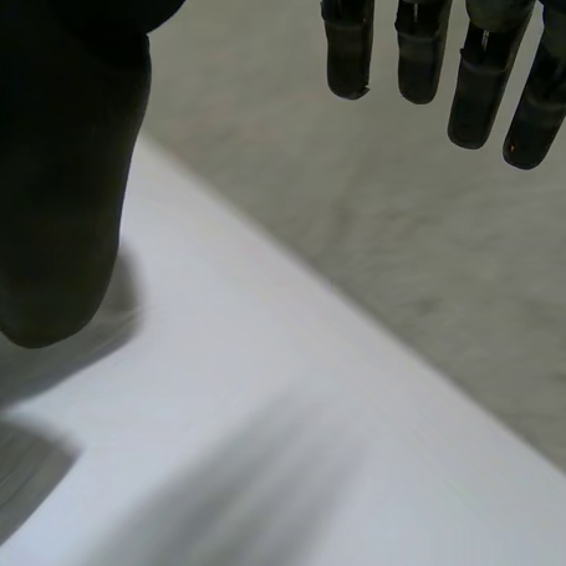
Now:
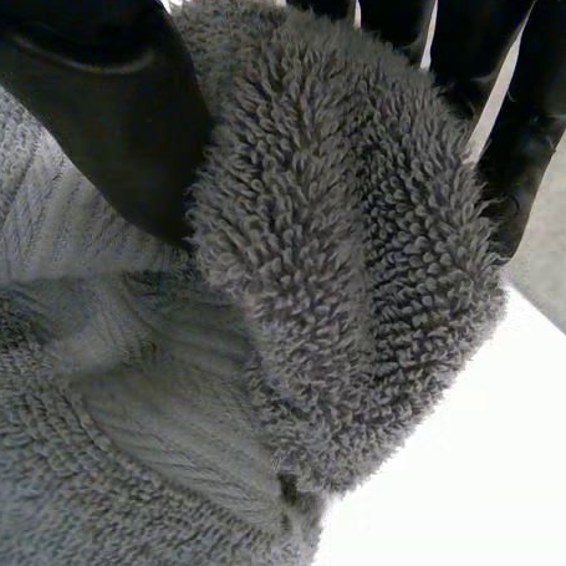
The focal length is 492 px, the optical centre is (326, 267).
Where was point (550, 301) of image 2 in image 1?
[378, 308]
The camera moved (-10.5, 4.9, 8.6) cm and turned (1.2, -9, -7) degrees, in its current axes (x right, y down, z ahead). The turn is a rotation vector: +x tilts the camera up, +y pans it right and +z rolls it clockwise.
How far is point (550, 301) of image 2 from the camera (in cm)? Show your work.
Match in image 1: (378, 308)
Lens distortion: small
With the camera's turn undone = (378, 308) rotated by (-1.2, 9, 7) degrees = (452, 331)
Disparity in x = 452 - 550 = -98 px
Pixels from centre = 452 - 326 = 126 px
Depth = (focal length * move right - pixels from centre * move ahead) / disparity = (492 * (-10.5) - 126 * 8.6) / (-98) = (-5166 - 1083.6) / (-98) = -6249.6 / (-98) = 63.8 cm
